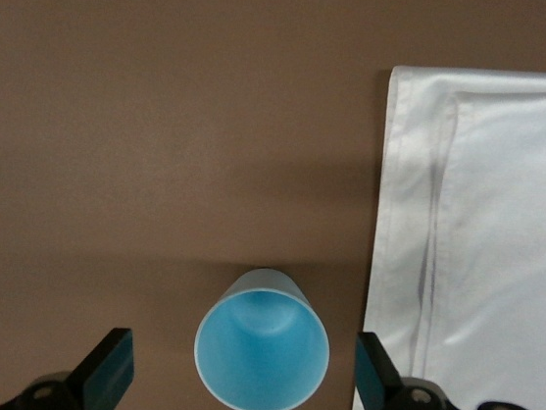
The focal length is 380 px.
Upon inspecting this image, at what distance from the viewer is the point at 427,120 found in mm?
280

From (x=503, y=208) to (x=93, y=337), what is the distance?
335 mm

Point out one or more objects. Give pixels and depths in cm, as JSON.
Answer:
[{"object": "blue cup", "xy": [263, 353], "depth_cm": 28.0}]

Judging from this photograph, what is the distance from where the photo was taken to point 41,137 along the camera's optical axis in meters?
0.286

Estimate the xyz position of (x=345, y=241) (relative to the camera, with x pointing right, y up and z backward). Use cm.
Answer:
(5.6, -2.8, -29.3)

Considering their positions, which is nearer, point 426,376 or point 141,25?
point 141,25

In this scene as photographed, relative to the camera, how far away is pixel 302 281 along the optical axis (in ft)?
0.974

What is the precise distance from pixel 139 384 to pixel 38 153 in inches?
7.84

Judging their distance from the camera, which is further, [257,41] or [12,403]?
[257,41]

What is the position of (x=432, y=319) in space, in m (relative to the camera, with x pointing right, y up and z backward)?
(0.124, -0.089, -0.295)

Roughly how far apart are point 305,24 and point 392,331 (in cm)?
24.3

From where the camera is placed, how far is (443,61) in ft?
0.922

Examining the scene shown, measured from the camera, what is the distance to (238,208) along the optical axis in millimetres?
291

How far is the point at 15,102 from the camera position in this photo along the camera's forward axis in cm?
28.4

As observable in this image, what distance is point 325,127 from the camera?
0.936 feet

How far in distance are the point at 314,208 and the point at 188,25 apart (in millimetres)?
165

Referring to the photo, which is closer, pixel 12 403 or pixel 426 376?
pixel 12 403

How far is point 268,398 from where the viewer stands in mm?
236
